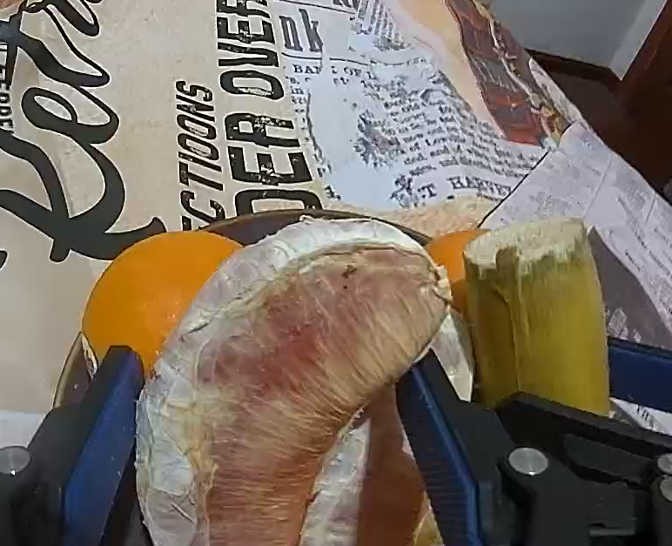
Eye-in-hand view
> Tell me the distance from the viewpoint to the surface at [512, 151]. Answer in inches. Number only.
13.4
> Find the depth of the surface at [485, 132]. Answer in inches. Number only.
13.4
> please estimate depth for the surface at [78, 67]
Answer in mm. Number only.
274
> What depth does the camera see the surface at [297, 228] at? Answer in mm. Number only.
109
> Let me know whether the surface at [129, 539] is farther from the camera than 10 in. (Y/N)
N
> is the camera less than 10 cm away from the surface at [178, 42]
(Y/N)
N
